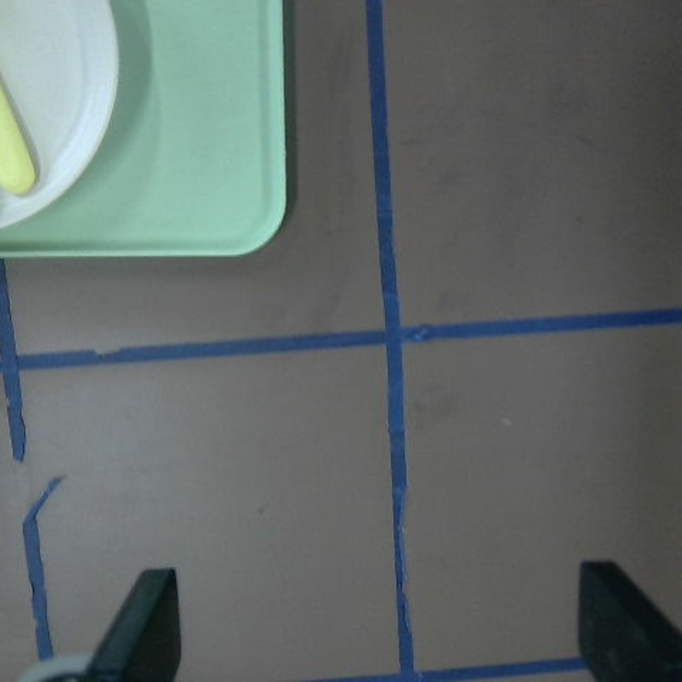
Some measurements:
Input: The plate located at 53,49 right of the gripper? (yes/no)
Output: No.
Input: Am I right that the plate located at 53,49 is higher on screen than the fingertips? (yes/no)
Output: Yes.
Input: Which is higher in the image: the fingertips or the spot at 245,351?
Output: The spot at 245,351.
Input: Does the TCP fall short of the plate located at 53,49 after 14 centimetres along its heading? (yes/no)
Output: Yes.
